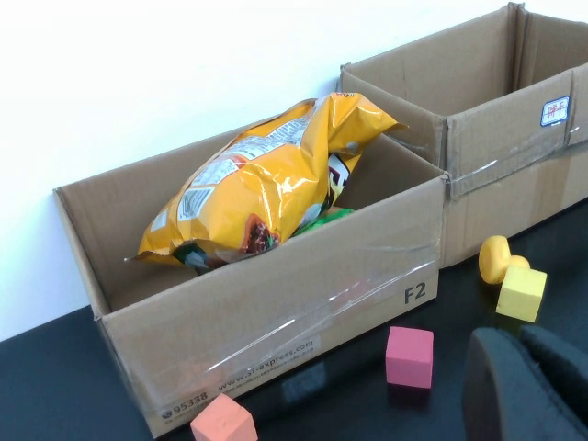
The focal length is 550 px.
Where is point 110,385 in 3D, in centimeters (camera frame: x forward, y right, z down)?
(53.9, -17.3, 15.2)

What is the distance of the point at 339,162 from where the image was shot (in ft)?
1.699

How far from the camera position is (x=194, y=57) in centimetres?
55.6

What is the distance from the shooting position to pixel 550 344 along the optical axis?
0.101 metres

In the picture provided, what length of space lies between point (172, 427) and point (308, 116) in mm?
292

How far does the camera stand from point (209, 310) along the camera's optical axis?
0.430 m

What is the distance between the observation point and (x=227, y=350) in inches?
18.18

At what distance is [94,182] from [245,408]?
10.46 inches

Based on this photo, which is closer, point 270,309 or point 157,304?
point 157,304

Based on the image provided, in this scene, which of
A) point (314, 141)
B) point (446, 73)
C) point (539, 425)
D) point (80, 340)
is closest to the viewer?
point (539, 425)

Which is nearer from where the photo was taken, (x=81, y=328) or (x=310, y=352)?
(x=310, y=352)

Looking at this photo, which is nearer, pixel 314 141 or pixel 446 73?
pixel 314 141

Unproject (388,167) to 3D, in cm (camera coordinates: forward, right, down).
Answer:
(57.8, 10.2, -6.3)

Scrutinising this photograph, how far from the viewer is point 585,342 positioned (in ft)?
1.672

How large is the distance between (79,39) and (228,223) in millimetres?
249

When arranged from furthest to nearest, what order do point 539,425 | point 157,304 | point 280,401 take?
point 280,401 → point 157,304 → point 539,425

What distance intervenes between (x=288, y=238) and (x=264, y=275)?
35 mm

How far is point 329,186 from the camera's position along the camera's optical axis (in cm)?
50.5

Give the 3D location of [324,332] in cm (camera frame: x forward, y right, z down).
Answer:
(51.8, 3.2, 9.7)

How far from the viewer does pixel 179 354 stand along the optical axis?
43.6cm

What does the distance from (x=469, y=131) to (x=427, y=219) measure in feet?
0.288

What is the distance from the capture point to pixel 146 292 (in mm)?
625

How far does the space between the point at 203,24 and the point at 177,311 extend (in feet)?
0.957
